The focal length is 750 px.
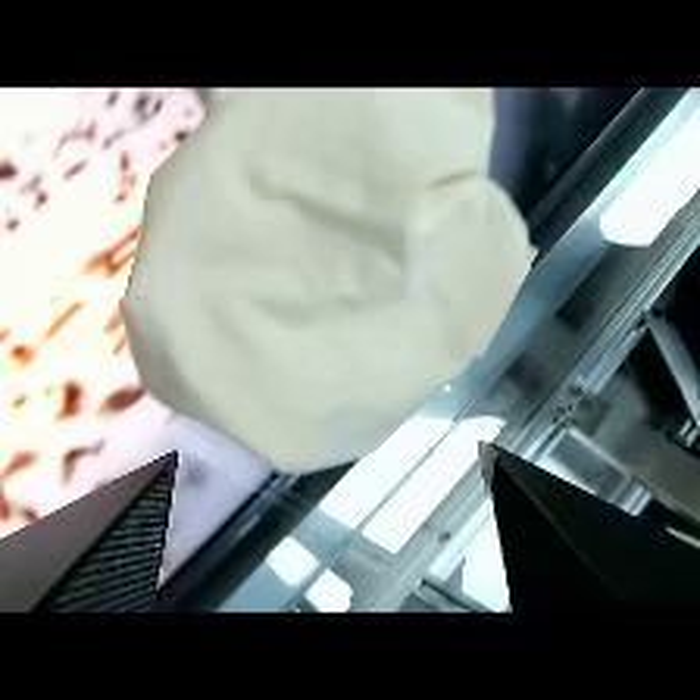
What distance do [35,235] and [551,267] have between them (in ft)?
1.221

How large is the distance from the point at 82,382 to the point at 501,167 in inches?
13.34

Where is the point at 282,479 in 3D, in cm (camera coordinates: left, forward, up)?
(2.7, 47.2, -7.4)

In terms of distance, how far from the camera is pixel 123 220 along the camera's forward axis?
394 mm

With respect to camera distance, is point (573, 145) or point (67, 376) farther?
point (573, 145)

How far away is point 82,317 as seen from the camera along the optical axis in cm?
38.8

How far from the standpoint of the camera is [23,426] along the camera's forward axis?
0.377 m

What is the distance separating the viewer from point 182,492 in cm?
43.5

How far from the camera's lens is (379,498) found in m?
0.504

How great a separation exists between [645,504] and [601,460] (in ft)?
0.242

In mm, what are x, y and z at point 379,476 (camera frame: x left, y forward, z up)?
(-36, 501, -76)

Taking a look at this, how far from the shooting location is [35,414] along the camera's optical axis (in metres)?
0.379

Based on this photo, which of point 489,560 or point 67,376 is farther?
point 489,560

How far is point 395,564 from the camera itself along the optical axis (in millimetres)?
517

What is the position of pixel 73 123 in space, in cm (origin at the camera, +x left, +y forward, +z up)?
(12.6, 37.4, 11.9)

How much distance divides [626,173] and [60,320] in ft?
1.502

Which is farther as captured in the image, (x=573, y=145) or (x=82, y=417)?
(x=573, y=145)

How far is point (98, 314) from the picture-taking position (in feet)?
1.286

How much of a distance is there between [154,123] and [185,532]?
0.756 ft

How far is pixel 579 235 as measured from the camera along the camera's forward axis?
583 millimetres

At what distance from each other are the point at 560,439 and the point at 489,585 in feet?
0.403
